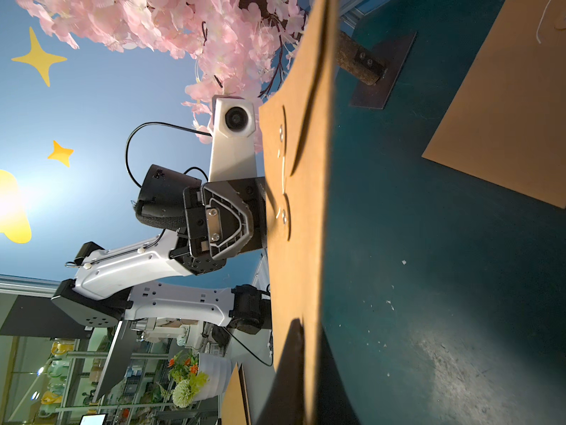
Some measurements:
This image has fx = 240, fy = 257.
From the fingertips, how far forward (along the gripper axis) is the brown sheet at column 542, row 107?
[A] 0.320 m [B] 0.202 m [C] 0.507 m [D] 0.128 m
B
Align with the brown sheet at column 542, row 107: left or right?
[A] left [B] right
B
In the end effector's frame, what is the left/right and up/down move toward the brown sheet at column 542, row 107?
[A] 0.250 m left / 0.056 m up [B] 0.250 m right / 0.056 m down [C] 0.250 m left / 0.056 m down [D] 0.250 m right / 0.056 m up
D
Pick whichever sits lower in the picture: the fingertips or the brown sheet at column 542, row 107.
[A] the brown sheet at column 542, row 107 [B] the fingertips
B
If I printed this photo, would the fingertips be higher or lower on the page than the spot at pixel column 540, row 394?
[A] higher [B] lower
A
